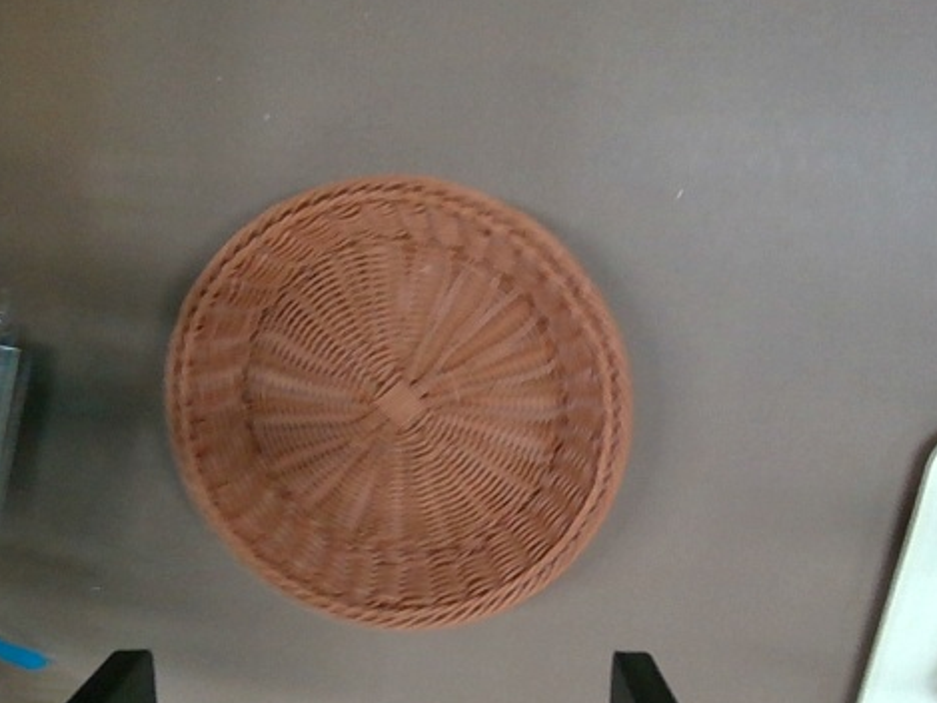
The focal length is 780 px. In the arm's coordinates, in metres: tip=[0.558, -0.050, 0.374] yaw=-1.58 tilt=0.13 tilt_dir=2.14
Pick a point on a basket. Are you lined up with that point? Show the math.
Basket: at (400, 398)
Going straight down, the gripper lands at: (484, 366)
Offset right in the picture: about -0.057 m
Offset up in the picture: about -0.023 m
Picture right, in the arm's axes = (cos(yaw), sin(yaw)) = (cos(-1.58), sin(-1.58)) = (-0.009, -1.000)
Picture up, in the arm's axes = (-sin(yaw), cos(yaw)) = (1.000, -0.009)
Move = offset right * picture right + offset up * picture up = -0.057 * (-0.009, -1.000) + (-0.023) * (1.000, -0.009) = (-0.022, 0.057) m
Goal = tip + move = (0.558, -0.050) + (-0.022, 0.057) = (0.536, 0.007) m
Distance to move = sqrt((-0.022)^2 + 0.057^2) = 0.061 m
Lined up (within 0.02 m)? 0.061 >= 0.02, so no
